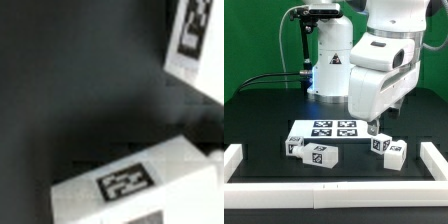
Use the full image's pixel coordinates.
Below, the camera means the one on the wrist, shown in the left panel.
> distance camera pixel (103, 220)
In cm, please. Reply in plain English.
The distance between the lens and pixel (103, 220) is 13.6 cm.
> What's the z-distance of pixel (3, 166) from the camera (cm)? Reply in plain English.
Pixel (3, 166) lies at roughly 15.3 cm from the camera.
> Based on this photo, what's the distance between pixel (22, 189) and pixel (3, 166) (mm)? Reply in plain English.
Going straight from pixel (22, 189) to pixel (3, 166) covers 10 mm.
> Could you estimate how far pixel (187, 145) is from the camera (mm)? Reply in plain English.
In this image, the depth of pixel (187, 145) is roughly 162 mm.
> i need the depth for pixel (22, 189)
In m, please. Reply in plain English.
Pixel (22, 189) lies at roughly 0.156 m from the camera.
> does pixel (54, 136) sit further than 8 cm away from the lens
yes
